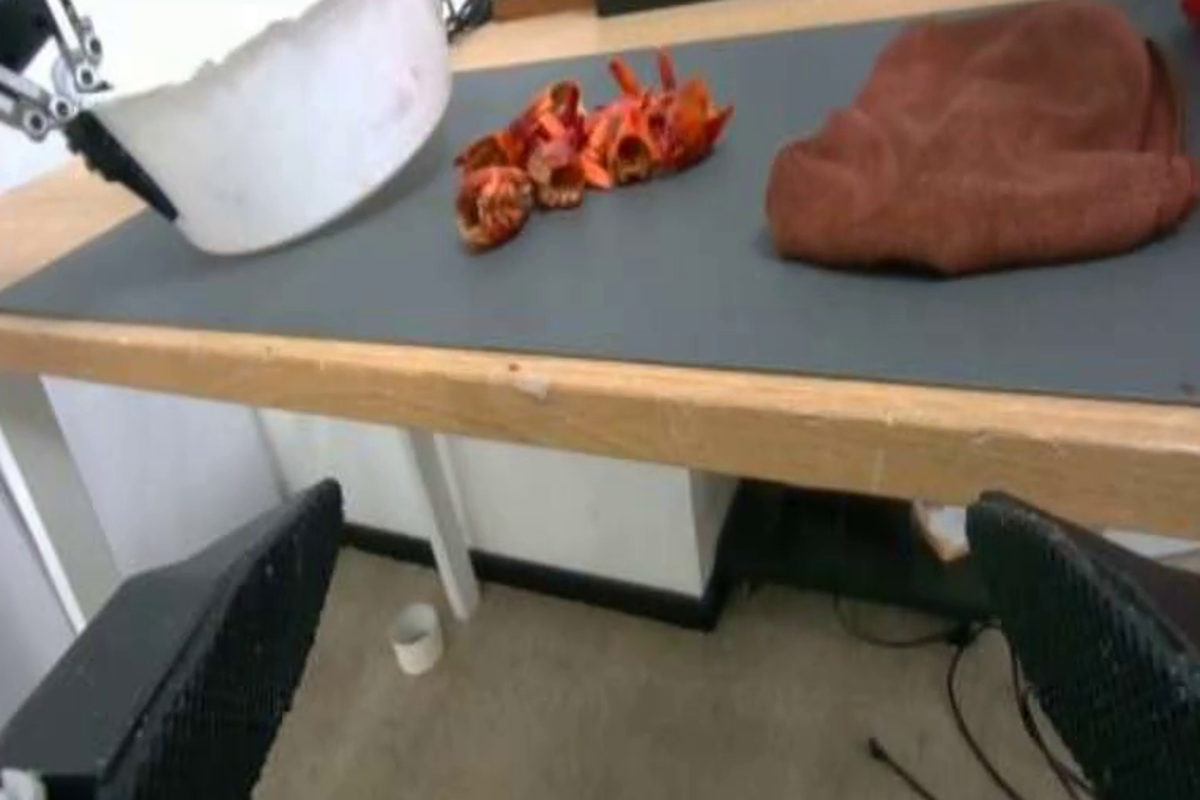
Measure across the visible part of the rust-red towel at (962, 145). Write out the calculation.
Actual size ≈ 16.7 cm
Edges: (772, 172), (1181, 114)
Size in the image = √((1181 − 772)² + (172 − 114)²) = 413 px
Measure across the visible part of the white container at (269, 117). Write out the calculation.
Actual size ≈ 18.7 cm
Edges: (147, 170), (445, 41)
Size in the image = √((445 − 147)² + (170 − 41)²) = 325 px
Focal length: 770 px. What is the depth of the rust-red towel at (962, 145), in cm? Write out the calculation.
Depth = focal length × actual size / size in the image = 770 × 16.7 / 413 = 31.1 cm
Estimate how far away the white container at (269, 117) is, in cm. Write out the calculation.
Depth = focal length × actual size / size in the image = 770 × 18.7 / 325 = 44.3 cm
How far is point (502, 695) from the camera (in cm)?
127.0
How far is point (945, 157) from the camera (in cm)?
28.3
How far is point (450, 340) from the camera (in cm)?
30.8
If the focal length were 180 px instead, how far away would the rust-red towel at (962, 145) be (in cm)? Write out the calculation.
Depth = focal length × actual size / size in the image = 180 × 16.7 / 413 = 7.3 cm
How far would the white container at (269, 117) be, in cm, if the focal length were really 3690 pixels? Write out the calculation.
Depth = focal length × actual size / size in the image = 3690 × 18.7 / 325 = 212.3 cm
